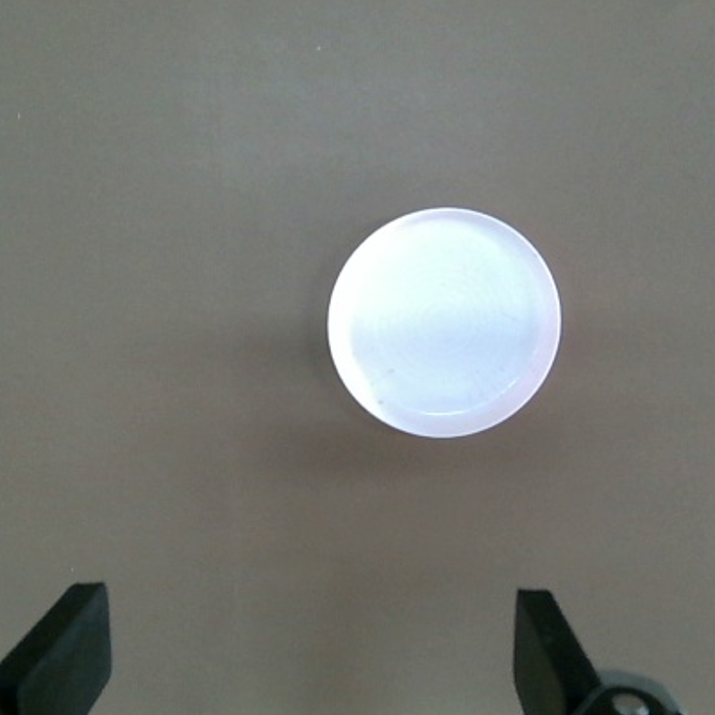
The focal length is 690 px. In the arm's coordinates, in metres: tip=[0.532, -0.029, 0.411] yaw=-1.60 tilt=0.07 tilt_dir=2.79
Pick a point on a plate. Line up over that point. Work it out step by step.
Plate: pixel (444, 310)
Spot straight below the gripper: (356, 337)
Offset right in the picture ~ 0.072 m
Offset up in the picture ~ 0.020 m
Picture right, in the arm's axes = (cos(yaw), sin(yaw)) = (cos(-1.60), sin(-1.60)) = (-0.029, -1.000)
Picture up, in the arm's axes = (-sin(yaw), cos(yaw)) = (1.000, -0.029)
Move = offset right * picture right + offset up * picture up = 0.072 * (-0.029, -1.000) + 0.020 * (1.000, -0.029) = (0.018, -0.073) m
New position = tip + move = (0.532, -0.029) + (0.018, -0.073) = (0.550, -0.102) m
Distance to move = sqrt(0.018**2 + (-0.073)**2) = 0.075 m
Lined up already (within 0.02 m)? 0.075 >= 0.02, so no
